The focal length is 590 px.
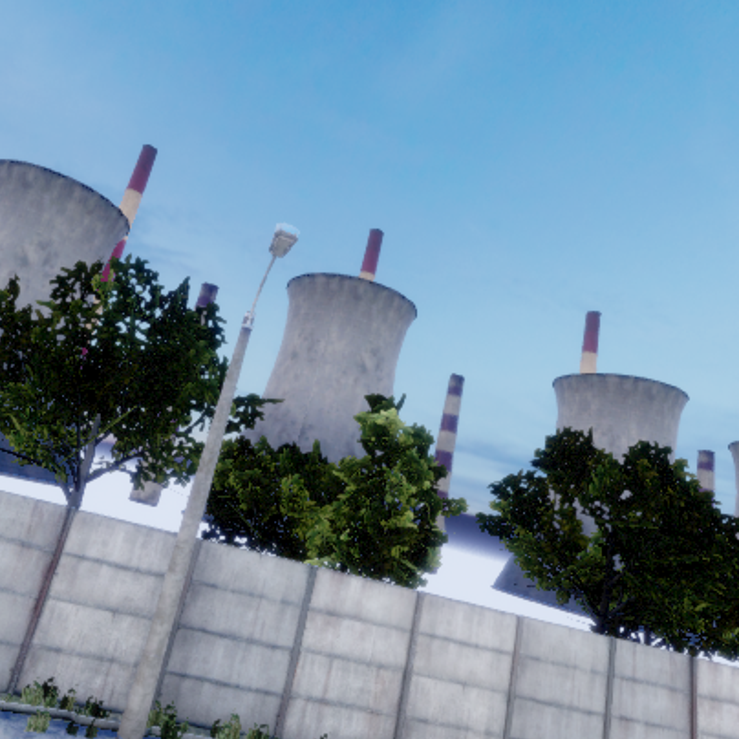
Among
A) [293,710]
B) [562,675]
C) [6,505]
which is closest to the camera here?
[6,505]

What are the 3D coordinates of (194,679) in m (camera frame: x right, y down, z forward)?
(-3.97, 6.84, 13.13)

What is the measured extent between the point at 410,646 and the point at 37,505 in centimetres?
946

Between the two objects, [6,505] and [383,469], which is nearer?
[6,505]

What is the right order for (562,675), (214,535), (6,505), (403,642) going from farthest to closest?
(214,535), (562,675), (403,642), (6,505)

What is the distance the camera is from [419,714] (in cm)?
1502

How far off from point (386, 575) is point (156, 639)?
6855 mm

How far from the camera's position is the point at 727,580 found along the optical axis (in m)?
20.9

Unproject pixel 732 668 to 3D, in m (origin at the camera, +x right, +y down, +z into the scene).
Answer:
(10.15, 8.47, 18.97)

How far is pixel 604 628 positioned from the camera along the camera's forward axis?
21987 mm

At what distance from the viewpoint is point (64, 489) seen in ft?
53.0

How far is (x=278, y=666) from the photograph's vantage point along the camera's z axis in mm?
13889

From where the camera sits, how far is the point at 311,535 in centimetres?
1846

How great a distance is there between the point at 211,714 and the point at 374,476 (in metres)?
7.39

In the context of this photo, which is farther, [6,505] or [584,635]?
[584,635]

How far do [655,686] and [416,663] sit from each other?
23.9 feet

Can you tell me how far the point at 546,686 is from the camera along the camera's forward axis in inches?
647

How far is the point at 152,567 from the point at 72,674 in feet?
8.36

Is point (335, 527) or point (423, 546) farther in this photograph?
point (335, 527)

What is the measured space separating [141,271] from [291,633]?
1044 centimetres

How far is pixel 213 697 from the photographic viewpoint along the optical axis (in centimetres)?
1323

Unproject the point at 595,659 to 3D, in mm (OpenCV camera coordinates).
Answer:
(5809, 7643, 17137)

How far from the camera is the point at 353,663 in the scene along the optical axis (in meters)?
14.6
